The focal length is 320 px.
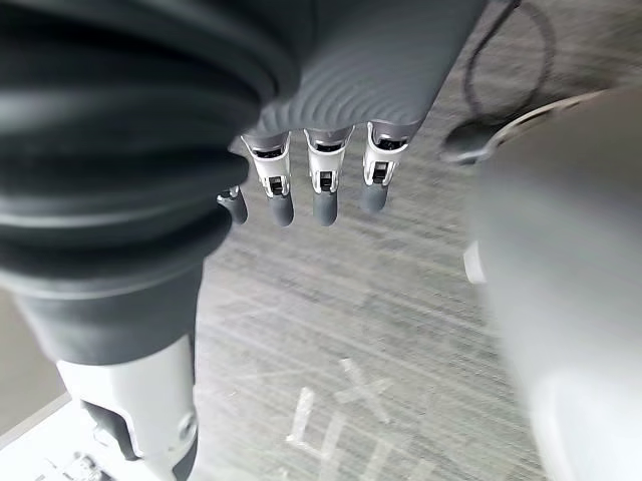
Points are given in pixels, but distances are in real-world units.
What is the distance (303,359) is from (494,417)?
0.49 meters

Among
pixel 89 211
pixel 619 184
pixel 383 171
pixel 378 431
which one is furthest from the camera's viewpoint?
pixel 378 431

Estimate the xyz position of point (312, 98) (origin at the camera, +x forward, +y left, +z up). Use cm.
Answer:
(9.6, -0.2, 4.8)

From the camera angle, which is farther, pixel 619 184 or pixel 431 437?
pixel 431 437

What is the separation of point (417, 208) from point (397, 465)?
0.79 metres

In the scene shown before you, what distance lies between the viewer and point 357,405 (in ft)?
3.00

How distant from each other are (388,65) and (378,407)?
0.95 m

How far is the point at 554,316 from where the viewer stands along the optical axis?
0.09 meters

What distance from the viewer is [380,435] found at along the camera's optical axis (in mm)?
925

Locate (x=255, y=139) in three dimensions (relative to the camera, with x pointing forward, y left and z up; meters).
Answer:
(0.151, 0.024, 0.056)

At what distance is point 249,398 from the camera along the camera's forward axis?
113.2 centimetres

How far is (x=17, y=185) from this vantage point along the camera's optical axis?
0.05 meters

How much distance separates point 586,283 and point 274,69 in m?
0.10

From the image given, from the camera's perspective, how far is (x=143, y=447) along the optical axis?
0.07 metres

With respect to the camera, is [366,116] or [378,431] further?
[378,431]

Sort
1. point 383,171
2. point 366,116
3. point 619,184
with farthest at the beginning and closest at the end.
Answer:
point 383,171
point 366,116
point 619,184

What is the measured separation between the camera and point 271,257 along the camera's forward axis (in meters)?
0.84

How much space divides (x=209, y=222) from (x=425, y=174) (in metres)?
0.61

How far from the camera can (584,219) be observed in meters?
0.09

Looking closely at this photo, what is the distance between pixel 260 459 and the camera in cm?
126.3

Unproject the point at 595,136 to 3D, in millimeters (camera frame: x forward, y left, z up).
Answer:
(99, -92, 38)

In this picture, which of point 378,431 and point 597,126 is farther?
point 378,431

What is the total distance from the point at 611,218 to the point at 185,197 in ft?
0.35
